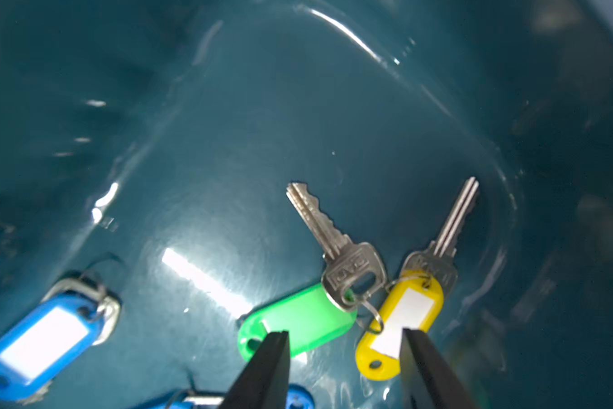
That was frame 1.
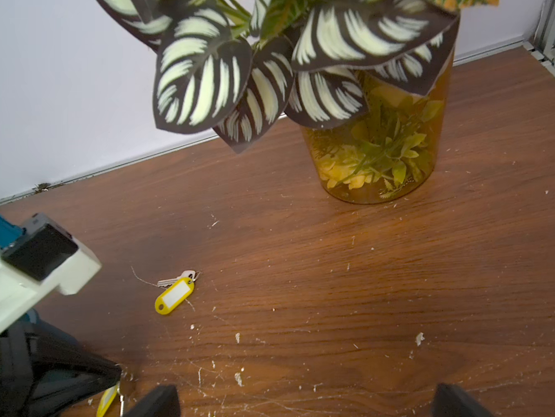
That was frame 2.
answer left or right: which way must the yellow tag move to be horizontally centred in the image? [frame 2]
right
